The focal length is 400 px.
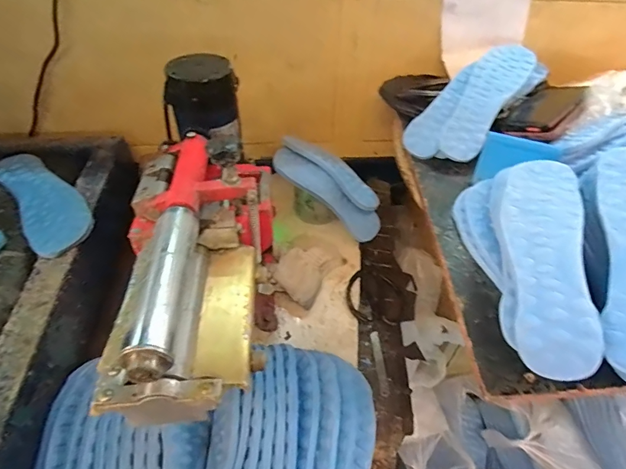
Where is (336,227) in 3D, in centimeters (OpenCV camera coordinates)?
(4.5, -1.3, 73.3)

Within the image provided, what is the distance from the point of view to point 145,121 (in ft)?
2.617

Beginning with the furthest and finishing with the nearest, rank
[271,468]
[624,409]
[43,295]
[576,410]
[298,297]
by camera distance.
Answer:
1. [576,410]
2. [624,409]
3. [298,297]
4. [43,295]
5. [271,468]

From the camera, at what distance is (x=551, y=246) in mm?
368

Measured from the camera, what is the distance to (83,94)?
2.288 feet

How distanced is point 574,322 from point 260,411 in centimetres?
33.2

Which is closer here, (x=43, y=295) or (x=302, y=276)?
(x=43, y=295)

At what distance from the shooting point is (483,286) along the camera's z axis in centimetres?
43.8

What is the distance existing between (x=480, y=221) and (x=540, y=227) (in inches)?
3.72

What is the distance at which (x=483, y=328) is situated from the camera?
40.8 cm

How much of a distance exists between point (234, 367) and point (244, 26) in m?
0.539

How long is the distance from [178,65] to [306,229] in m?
0.336

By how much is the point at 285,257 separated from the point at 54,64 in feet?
1.534

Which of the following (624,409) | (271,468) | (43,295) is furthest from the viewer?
(624,409)

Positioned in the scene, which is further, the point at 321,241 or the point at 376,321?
the point at 321,241

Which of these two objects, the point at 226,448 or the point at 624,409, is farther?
the point at 624,409

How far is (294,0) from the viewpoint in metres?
0.624

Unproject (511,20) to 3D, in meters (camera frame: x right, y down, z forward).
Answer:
(0.332, -0.358, 0.650)

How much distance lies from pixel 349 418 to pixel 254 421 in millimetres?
112

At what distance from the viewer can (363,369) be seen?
575 mm

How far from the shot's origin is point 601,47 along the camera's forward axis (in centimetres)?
67.6

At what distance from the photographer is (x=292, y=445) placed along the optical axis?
1.450 ft

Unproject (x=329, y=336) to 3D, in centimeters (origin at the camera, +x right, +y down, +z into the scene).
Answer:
(2.6, 15.3, 59.4)
